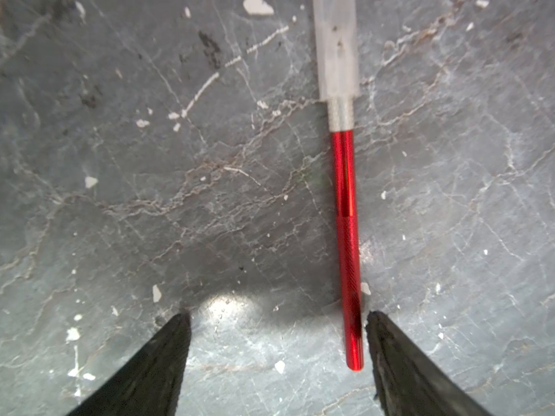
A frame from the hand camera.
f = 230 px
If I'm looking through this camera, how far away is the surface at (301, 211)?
About 3.4 in.
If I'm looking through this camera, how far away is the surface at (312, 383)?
About 4.3 in.
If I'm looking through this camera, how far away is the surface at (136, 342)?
About 3.8 in.
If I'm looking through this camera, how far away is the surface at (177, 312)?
About 3.7 in.
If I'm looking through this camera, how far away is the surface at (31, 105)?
About 2.8 in.
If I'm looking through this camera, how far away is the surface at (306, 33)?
About 2.8 in.
